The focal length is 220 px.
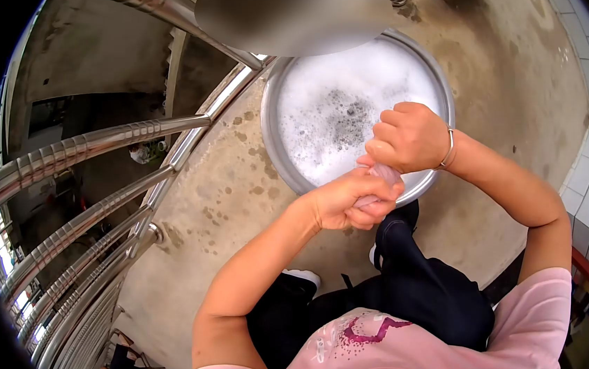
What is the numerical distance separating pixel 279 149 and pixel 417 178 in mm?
291

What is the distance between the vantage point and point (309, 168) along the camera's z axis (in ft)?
1.423

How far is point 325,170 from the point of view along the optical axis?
0.432 metres

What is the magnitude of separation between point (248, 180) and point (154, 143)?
283.0 cm

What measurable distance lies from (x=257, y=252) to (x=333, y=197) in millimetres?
114

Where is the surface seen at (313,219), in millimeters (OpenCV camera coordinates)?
(23, 44, 265)

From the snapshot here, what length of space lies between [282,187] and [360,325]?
387 mm

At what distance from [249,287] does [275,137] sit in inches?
10.47

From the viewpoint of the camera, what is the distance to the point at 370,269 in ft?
1.952

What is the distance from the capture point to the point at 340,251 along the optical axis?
0.583 metres

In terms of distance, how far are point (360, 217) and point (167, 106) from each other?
264.9cm

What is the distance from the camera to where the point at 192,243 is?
627 millimetres

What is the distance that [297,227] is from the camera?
0.861 feet

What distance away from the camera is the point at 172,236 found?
0.625 m

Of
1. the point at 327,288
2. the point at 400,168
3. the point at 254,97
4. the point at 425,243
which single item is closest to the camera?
the point at 400,168

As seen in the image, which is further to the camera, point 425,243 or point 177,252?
point 177,252

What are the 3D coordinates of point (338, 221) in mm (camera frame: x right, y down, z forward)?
(55, 47, 266)

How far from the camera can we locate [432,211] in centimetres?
52.4

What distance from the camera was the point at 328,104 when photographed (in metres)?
0.391

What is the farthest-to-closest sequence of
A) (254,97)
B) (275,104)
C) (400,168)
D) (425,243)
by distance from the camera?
(425,243) → (254,97) → (275,104) → (400,168)

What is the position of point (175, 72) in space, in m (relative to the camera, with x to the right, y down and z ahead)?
(-1.188, -1.089, 1.662)

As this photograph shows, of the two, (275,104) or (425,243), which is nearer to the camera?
(275,104)

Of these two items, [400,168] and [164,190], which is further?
[164,190]
